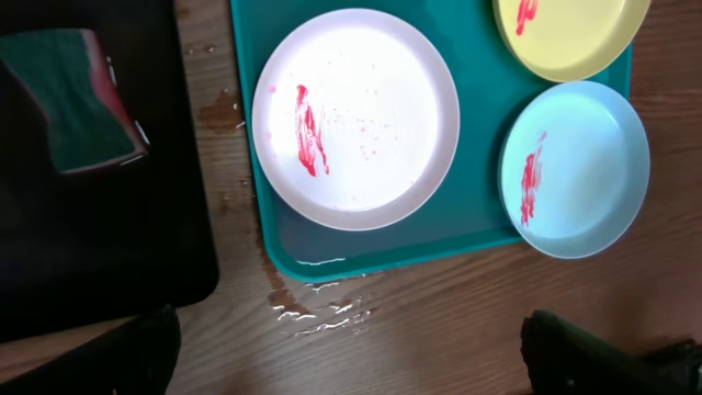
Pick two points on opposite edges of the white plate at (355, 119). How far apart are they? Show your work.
Real span ≈ 18.5 cm
Opposite edges: (251, 120), (459, 120)
Span in pixels = 459 - 251 = 208 px
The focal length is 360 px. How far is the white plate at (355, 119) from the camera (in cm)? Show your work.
Depth = focal length · real span / span in pixels = 360 · 18.5 / 208 = 32.0 cm
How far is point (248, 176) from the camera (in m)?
0.308
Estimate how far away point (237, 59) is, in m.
0.289
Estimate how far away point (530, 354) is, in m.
0.093
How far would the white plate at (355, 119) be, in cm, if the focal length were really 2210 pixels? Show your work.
Depth = focal length · real span / span in pixels = 2210 · 18.5 / 208 = 196.6 cm
